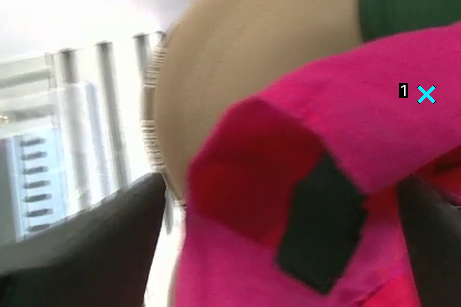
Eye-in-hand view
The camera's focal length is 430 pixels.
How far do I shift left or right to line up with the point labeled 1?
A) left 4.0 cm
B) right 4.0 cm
B

